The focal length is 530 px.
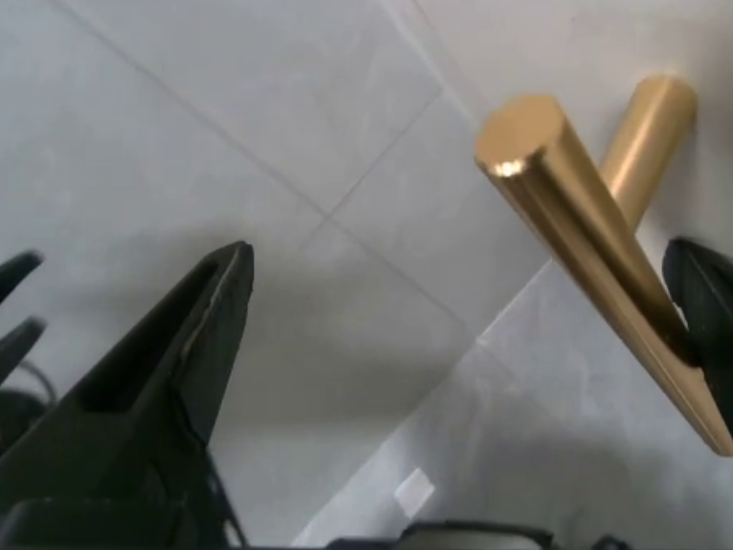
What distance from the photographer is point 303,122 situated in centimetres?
58.9

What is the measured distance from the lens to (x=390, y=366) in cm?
83.2

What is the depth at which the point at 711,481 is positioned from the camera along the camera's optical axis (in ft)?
1.834

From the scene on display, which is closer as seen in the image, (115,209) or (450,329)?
(115,209)

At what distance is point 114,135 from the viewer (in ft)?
1.822

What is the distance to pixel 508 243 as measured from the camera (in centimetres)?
76.5

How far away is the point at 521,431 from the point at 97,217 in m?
0.604

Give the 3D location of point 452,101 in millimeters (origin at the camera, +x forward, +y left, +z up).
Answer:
(621, -102, 208)

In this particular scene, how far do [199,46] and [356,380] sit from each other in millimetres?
515

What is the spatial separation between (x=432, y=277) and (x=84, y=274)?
0.432 metres

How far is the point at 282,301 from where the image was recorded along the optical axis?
0.716 meters

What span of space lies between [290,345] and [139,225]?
0.848 feet

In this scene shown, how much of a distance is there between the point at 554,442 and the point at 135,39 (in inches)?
26.65

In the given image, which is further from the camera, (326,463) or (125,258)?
(326,463)

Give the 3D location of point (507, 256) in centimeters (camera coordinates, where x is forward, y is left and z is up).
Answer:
(77.7, -21.1, 2.8)

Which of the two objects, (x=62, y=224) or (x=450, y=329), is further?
(x=450, y=329)

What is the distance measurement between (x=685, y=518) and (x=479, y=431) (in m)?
0.300

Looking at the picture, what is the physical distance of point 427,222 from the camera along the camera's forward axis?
2.313 feet

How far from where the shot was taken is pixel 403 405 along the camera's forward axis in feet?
2.917

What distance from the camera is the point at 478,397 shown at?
0.826 meters

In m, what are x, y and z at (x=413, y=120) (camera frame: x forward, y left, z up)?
(0.620, -0.056, 0.183)
